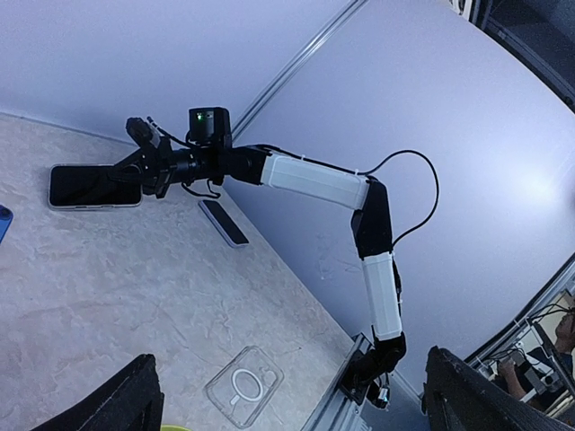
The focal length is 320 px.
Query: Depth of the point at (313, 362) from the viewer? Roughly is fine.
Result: Maybe 23in.
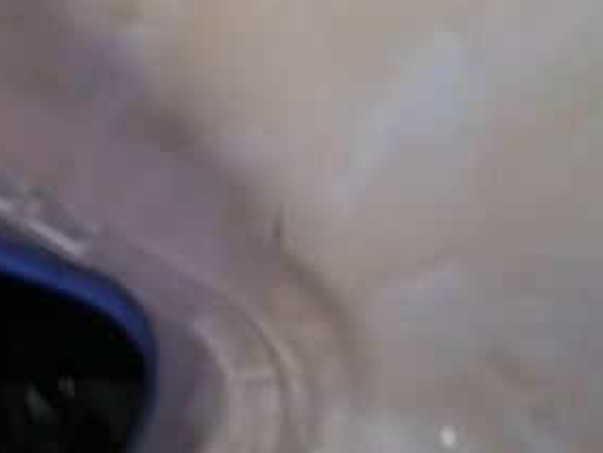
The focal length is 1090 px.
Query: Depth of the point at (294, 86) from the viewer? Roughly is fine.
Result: Maybe 5in.
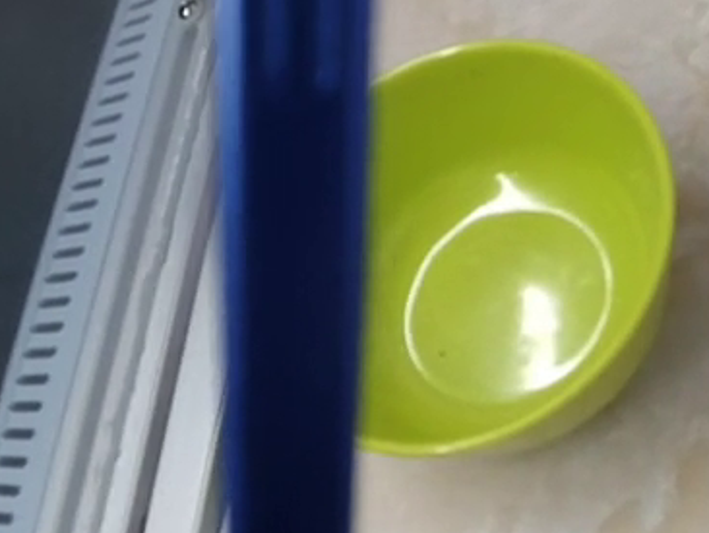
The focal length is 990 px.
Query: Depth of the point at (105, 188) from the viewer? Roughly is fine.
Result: Maybe 16in.
